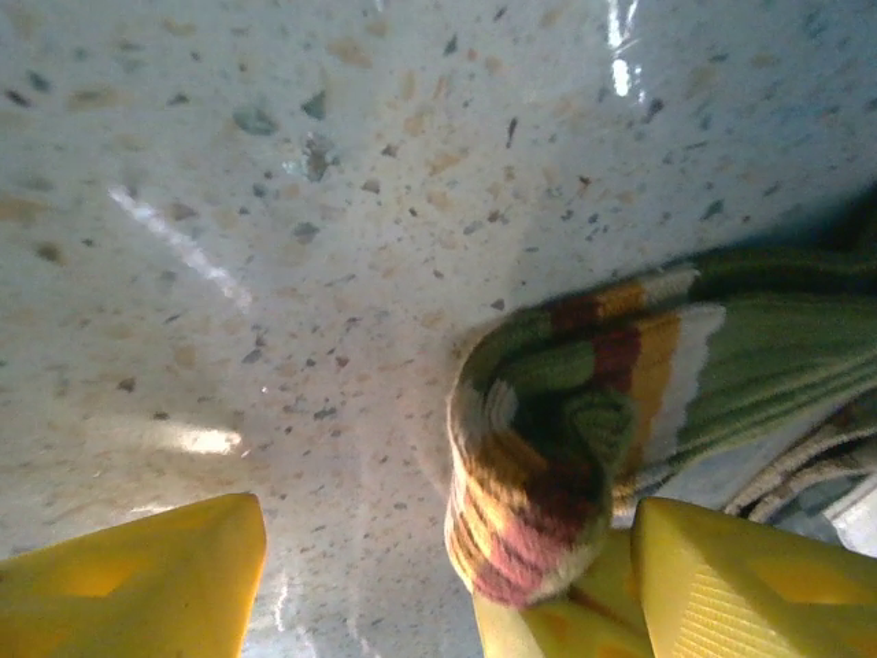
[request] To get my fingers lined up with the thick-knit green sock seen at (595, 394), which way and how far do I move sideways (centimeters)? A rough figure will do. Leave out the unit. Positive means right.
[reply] 3
